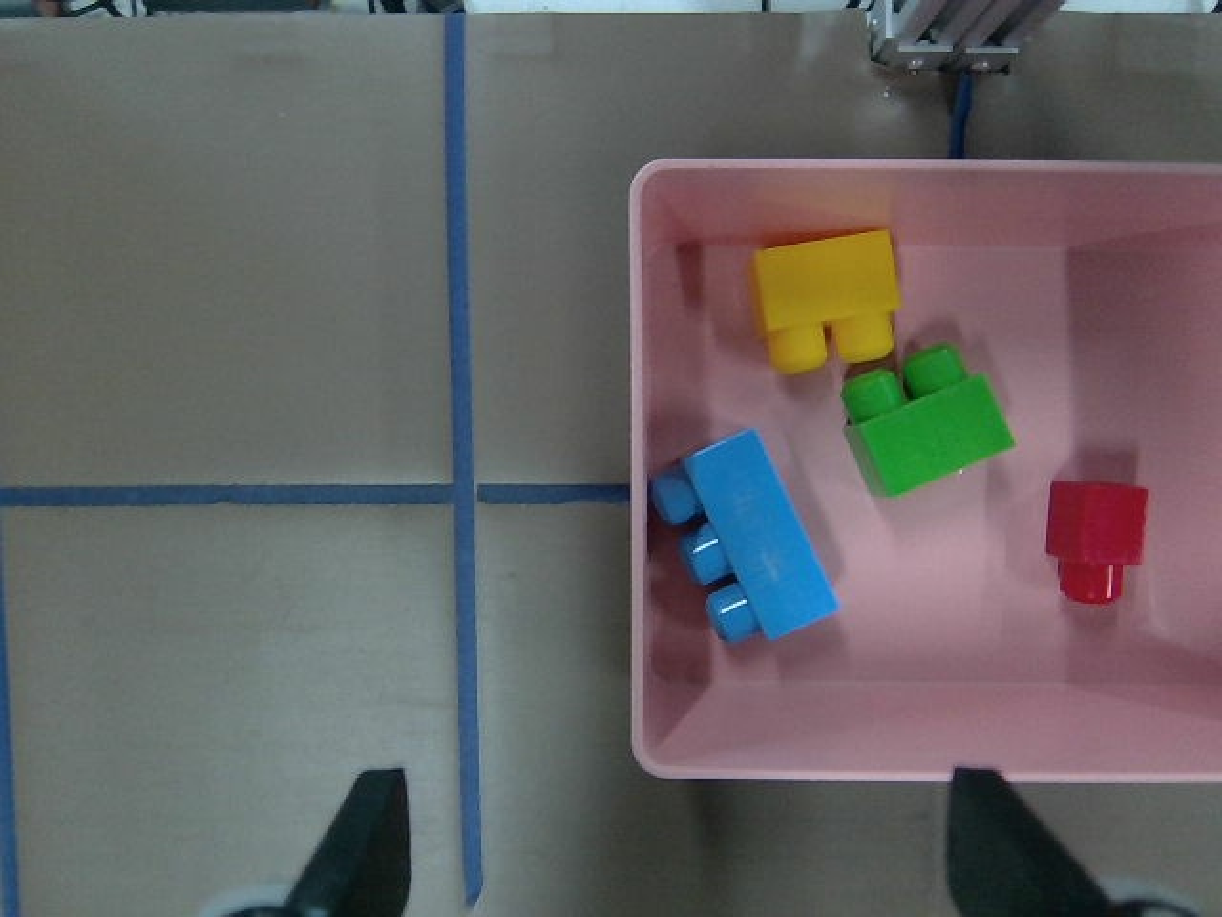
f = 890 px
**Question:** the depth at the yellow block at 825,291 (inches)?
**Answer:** 16.0

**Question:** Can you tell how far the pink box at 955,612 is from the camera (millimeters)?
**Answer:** 445

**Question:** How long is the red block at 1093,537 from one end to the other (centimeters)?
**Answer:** 5.8

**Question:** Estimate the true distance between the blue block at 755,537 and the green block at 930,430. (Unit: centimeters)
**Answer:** 9.4

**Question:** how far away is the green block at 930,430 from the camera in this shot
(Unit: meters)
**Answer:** 0.407

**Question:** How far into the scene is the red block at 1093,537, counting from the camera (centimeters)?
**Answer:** 41.0

